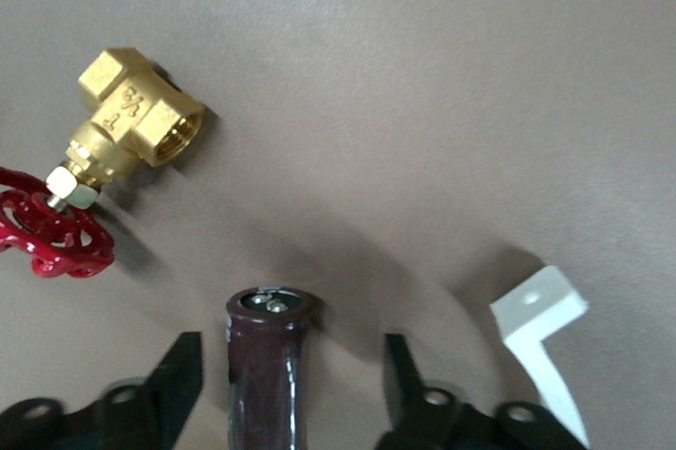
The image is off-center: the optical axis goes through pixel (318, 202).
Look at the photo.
Output the position of the dark brown capacitor minus the position of the fingertips, along camera axes x right, y down, z forward, in inches.

(-0.2, -0.9, -0.9)

